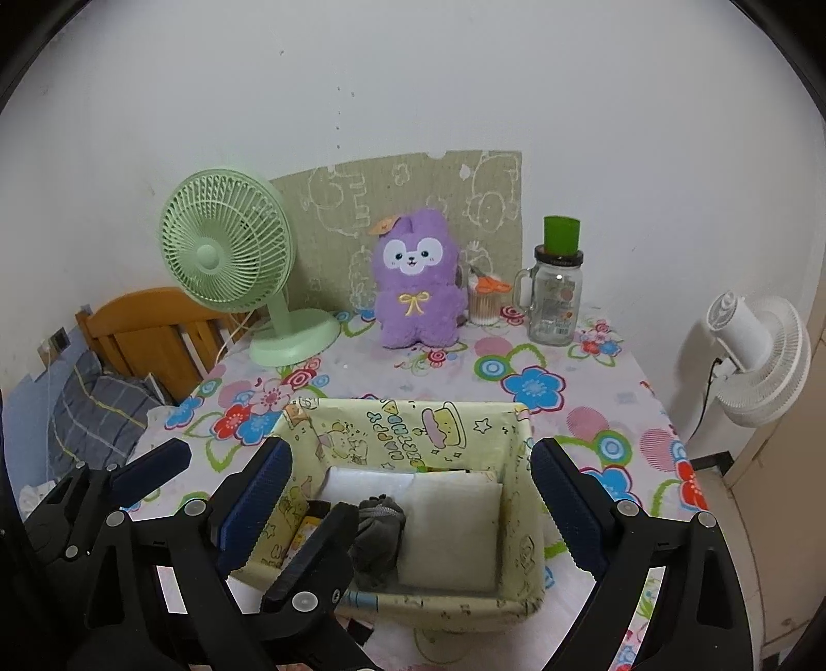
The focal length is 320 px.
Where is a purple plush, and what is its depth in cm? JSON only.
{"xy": [419, 301], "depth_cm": 44.9}
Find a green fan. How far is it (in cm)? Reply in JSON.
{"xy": [227, 248], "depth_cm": 32.9}
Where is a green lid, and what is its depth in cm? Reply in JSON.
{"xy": [560, 229], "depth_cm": 36.1}
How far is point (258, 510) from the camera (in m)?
0.08
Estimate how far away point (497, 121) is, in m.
0.39
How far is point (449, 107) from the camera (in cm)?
38.8
